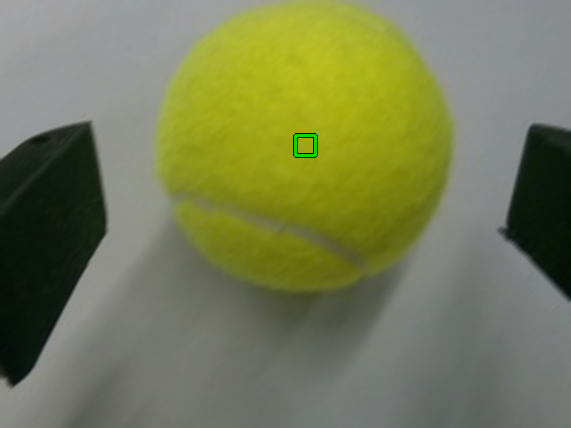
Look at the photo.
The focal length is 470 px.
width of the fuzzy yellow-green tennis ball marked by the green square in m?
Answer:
0.06
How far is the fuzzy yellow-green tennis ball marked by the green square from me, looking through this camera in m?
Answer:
0.08
